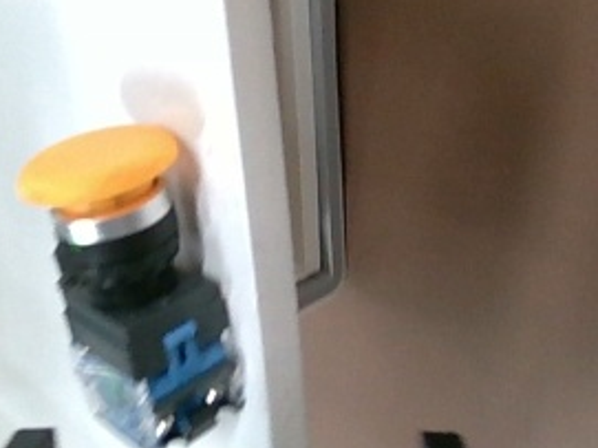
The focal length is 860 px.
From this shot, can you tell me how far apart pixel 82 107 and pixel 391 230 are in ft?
0.88

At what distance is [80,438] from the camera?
1.137ft

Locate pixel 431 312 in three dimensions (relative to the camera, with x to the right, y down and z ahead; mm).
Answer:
(74, 49, 481)

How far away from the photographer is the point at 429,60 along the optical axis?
42.3cm

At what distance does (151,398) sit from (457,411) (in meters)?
0.32

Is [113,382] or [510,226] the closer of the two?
[113,382]

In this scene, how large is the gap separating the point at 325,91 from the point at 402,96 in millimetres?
50

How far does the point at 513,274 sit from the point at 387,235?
8.7 centimetres

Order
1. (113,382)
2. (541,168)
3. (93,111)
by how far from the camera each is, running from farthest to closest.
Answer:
(541,168) > (93,111) > (113,382)

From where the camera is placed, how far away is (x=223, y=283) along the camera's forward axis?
0.21 metres

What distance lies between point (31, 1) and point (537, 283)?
0.895 feet

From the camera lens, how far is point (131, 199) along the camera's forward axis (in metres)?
0.20

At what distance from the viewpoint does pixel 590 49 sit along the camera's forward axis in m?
0.35

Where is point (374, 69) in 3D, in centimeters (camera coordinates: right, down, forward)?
(4.0, -8.3, 45.6)

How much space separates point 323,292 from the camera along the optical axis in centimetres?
52.9

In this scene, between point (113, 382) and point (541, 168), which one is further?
point (541, 168)

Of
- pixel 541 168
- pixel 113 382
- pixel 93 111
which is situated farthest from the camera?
pixel 541 168

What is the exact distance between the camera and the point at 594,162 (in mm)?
369

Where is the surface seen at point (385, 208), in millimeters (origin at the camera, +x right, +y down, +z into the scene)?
(48, -9, 484)

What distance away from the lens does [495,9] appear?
0.38 m

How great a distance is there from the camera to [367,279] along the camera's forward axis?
51.6 cm

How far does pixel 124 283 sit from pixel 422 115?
0.27 meters

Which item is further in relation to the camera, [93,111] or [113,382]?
[93,111]
